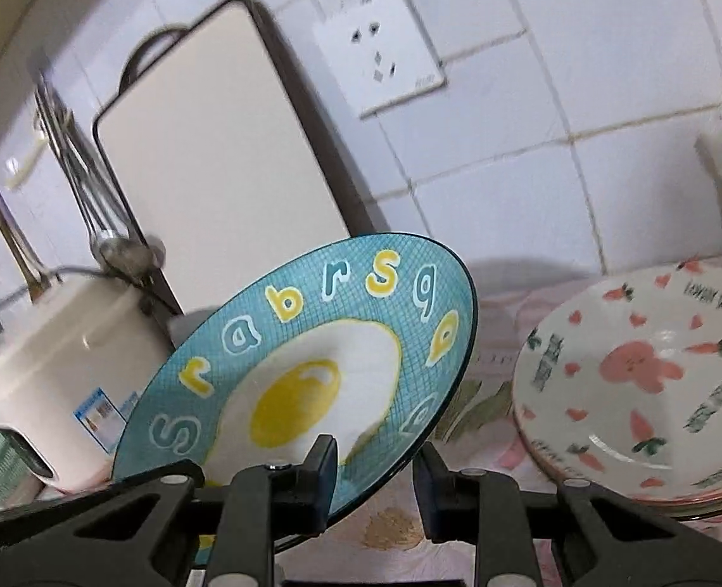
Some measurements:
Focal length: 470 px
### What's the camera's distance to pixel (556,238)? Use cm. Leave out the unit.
39.8

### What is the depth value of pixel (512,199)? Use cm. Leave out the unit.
39.5

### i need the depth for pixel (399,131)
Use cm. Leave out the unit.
39.8

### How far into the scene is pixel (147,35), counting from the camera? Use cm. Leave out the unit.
40.9

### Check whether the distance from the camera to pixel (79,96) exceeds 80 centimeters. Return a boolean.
False

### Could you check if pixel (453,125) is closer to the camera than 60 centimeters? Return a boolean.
True

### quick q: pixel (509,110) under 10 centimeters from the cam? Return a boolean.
False

